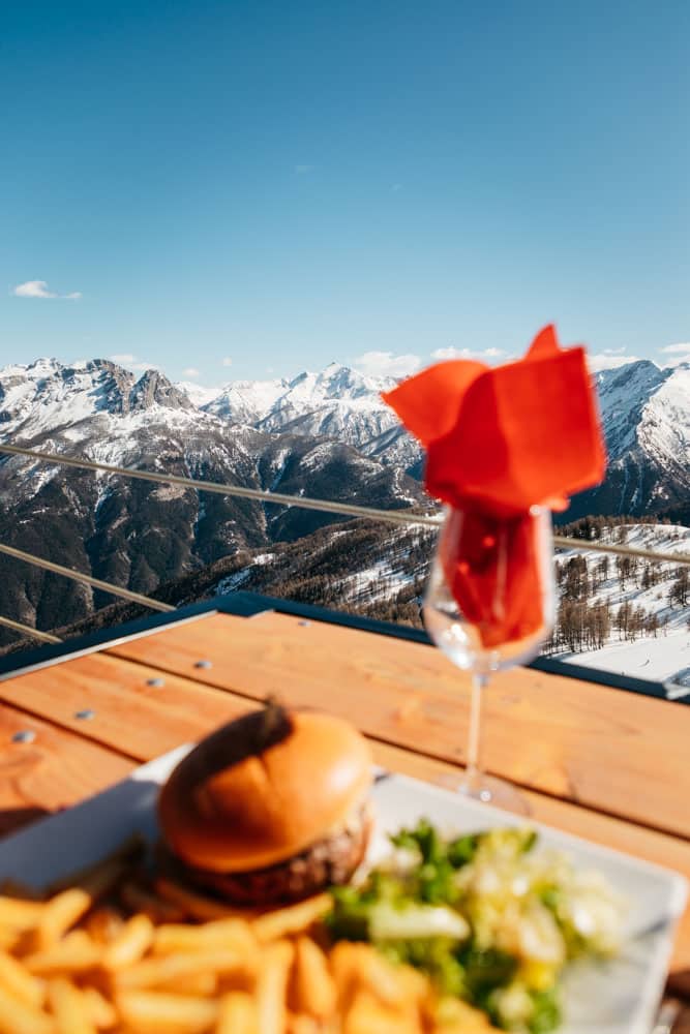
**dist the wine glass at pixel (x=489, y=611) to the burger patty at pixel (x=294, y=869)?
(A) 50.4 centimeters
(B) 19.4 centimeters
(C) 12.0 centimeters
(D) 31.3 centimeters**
(B)

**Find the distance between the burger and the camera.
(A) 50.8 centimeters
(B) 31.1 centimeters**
(A)

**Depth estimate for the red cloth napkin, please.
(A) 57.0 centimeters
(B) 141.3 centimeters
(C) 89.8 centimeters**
(A)

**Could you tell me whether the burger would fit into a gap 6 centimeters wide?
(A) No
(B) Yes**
(A)

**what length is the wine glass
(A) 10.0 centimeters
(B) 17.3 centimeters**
(B)

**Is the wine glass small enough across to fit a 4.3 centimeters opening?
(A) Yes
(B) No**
(B)

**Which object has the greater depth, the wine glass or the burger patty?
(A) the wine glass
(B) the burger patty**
(A)

